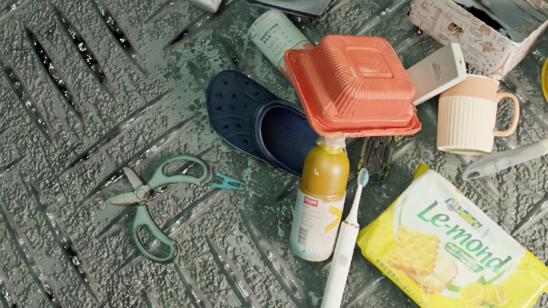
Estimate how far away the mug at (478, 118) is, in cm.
96.7
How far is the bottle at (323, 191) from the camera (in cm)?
94.7
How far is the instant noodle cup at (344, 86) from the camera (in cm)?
94.9
